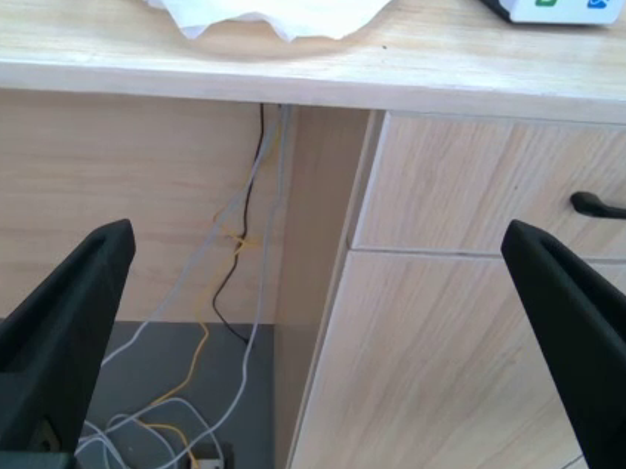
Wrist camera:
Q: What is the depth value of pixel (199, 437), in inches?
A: Maybe 41.8 inches.
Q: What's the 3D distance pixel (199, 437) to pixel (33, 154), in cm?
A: My estimate is 68.2 centimeters.
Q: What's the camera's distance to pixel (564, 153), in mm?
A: The camera is 387 millimeters from pixel (564, 153).
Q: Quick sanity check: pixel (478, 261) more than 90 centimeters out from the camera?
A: no
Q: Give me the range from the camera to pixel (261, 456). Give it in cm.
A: The camera is 105.8 centimeters from pixel (261, 456).
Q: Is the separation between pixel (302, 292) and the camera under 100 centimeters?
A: yes
